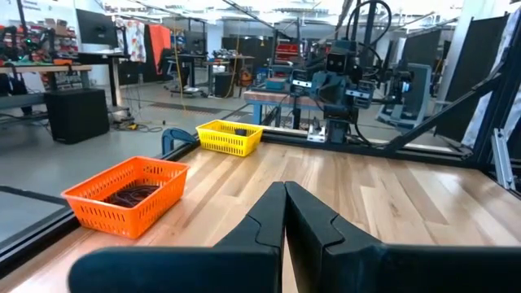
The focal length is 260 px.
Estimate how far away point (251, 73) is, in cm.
541.5
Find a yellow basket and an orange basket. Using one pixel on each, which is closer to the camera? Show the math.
Yellow basket: at (220, 138), depth ≈ 66.2 cm
Orange basket: at (106, 216), depth ≈ 33.4 cm
Depths: 33.4 < 66.2
Closer: orange basket
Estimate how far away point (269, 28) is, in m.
4.881
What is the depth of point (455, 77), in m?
3.677
